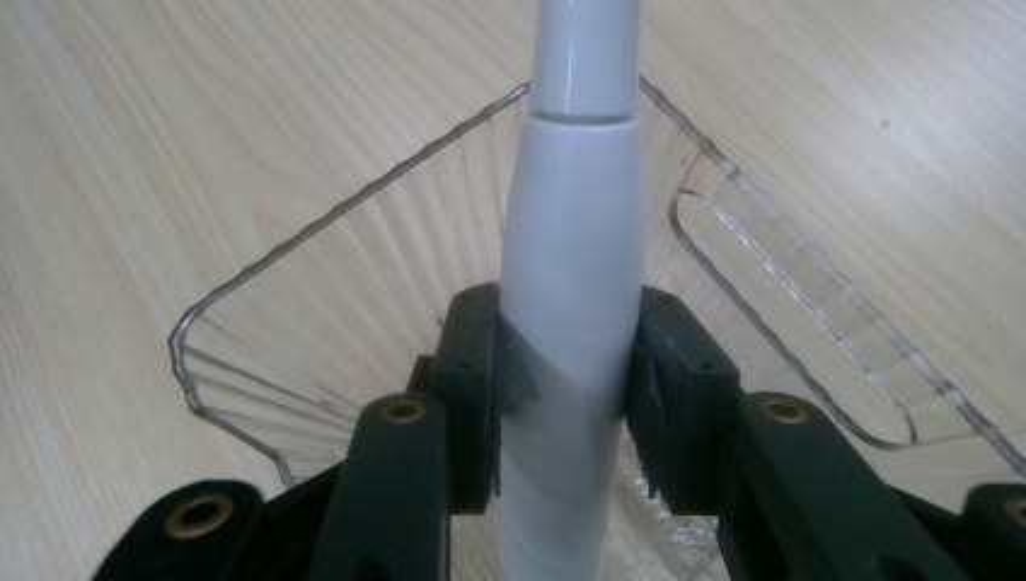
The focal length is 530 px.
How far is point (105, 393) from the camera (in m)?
0.186
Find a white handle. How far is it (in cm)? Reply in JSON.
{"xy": [569, 243], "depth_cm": 8.1}
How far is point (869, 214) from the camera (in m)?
0.210
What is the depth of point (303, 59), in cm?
24.3
